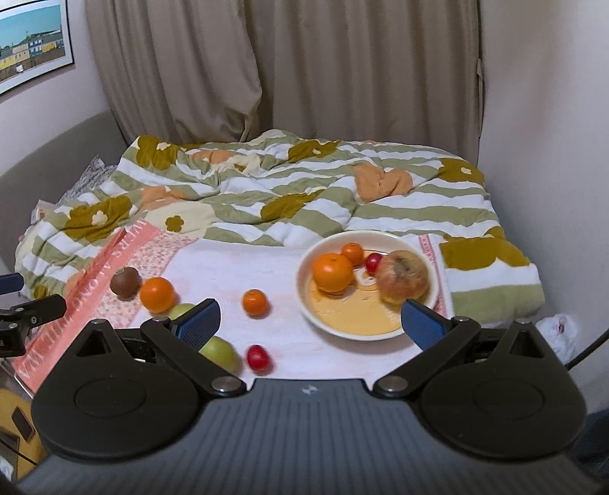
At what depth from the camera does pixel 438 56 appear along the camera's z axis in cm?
107.9

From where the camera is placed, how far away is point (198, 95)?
130.2 cm

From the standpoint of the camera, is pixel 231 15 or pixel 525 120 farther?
pixel 231 15

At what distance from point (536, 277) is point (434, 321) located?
0.579 m

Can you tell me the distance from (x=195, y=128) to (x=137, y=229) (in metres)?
1.061

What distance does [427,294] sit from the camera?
35.0cm

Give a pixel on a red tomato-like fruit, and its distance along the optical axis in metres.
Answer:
(258, 357), 0.308 metres

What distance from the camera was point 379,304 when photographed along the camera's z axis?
0.375 m

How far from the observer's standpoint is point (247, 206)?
94.3cm

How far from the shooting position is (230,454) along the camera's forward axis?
36mm

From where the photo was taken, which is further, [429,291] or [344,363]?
[429,291]

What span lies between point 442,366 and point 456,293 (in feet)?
1.756

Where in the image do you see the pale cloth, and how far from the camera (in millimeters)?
(236, 263), 474 millimeters

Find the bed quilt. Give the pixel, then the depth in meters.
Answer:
(304, 190), 0.993 meters

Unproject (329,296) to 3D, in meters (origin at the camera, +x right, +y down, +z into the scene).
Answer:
(0.030, 0.087, 0.395)

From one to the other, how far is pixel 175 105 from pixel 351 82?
0.963 m

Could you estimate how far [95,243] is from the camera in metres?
0.880

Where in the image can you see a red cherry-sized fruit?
[373, 263]

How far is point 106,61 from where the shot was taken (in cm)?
118.0

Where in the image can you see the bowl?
[430,274]

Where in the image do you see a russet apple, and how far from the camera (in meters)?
[402, 280], 0.330 meters

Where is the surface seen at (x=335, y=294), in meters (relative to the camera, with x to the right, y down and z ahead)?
(0.039, 0.083, 0.393)

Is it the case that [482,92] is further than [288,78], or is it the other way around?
[288,78]
